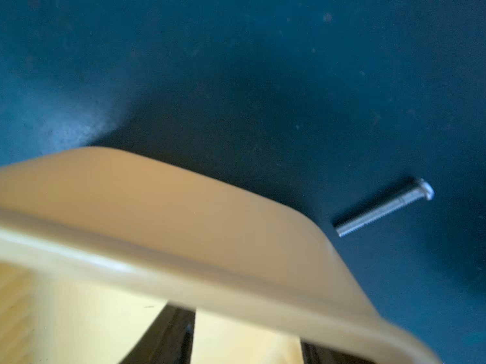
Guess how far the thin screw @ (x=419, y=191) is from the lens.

98 millimetres

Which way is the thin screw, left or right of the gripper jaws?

right

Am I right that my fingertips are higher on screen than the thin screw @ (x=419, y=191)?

no

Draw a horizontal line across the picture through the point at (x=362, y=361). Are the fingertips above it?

yes

